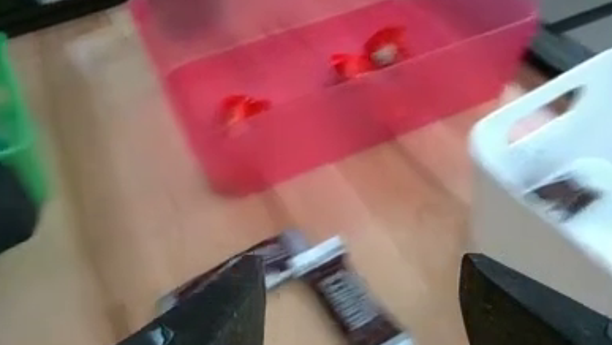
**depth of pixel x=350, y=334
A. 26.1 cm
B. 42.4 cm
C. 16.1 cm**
A

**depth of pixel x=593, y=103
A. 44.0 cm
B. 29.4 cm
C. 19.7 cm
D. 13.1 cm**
B

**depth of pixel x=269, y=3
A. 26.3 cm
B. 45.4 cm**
B

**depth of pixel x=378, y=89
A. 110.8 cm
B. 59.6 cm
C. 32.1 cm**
C

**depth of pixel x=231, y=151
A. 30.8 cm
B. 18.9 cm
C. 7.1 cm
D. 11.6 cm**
A

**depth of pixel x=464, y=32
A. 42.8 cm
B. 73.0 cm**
A

